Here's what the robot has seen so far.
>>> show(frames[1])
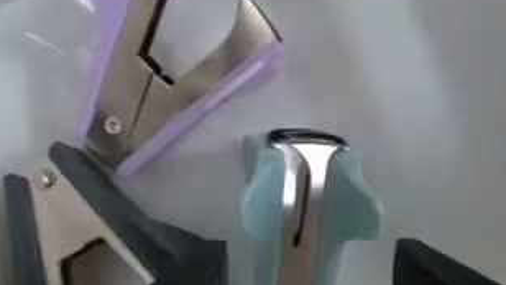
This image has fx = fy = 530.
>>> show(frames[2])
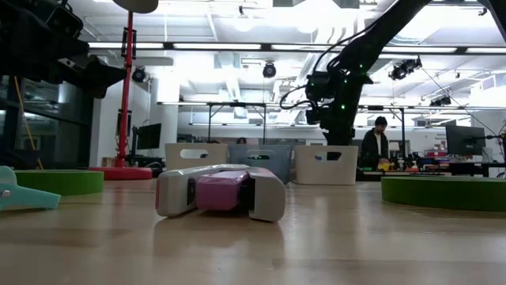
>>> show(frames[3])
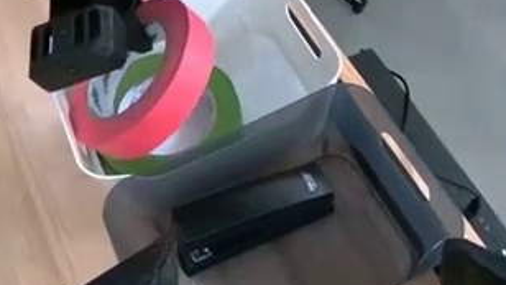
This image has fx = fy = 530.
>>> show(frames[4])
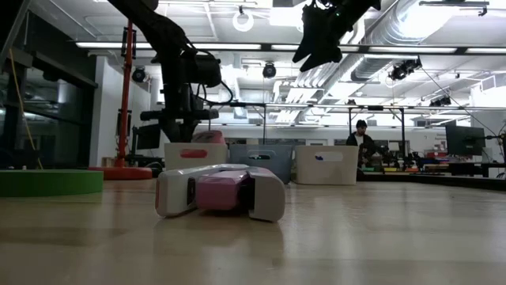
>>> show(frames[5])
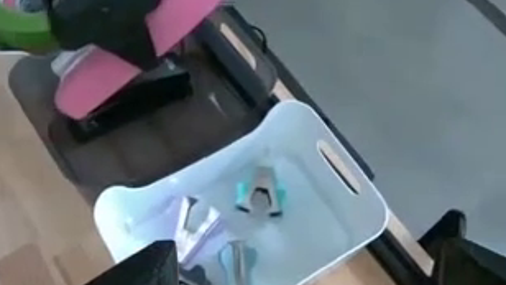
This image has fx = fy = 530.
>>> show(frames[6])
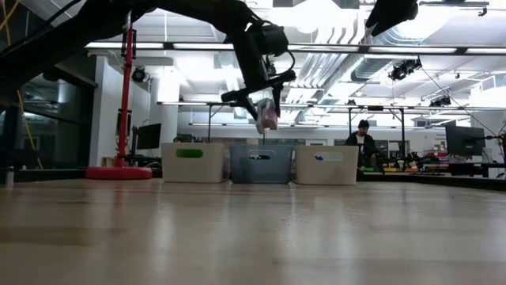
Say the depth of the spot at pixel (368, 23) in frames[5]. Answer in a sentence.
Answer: Along the camera's viewing axis, the spot at pixel (368, 23) in frames[5] is 1.820 m out.
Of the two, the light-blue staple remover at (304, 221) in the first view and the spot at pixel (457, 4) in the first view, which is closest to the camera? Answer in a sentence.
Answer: In the comparison between the light-blue staple remover at (304, 221) in the first view and the spot at pixel (457, 4) in the first view, the closer to the camera is the light-blue staple remover at (304, 221) in the first view.
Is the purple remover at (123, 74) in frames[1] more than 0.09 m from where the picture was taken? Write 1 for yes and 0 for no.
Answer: 1
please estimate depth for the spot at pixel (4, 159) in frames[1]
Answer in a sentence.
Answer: The depth of the spot at pixel (4, 159) in frames[1] is 0.141 m.
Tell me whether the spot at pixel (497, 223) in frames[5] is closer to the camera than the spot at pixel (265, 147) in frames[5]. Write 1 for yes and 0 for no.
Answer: 0
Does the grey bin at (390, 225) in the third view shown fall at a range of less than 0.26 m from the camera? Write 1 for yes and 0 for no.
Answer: 0
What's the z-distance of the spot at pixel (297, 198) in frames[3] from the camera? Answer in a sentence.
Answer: Along the camera's viewing axis, the spot at pixel (297, 198) in frames[3] is 0.370 m out.
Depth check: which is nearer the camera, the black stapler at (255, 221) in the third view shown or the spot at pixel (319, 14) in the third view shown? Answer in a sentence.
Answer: Of the spot at pixel (319, 14) in the third view shown and the black stapler at (255, 221) in the third view shown, the one nearer the lens is the black stapler at (255, 221) in the third view shown.
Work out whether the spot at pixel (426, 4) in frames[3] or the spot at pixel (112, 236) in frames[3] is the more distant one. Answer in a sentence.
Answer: Between the spot at pixel (426, 4) in frames[3] and the spot at pixel (112, 236) in frames[3], the more distant from the lens is the spot at pixel (426, 4) in frames[3].
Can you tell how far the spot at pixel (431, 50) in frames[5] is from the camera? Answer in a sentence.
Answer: The spot at pixel (431, 50) in frames[5] sits 1.784 m from the camera.
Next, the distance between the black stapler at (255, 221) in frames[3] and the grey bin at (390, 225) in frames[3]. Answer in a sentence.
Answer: The segment joining the black stapler at (255, 221) in frames[3] and the grey bin at (390, 225) in frames[3] has a length of 0.107 m.
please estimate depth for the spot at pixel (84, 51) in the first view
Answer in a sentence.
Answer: The distance between the lens and the spot at pixel (84, 51) in the first view is 0.141 m.
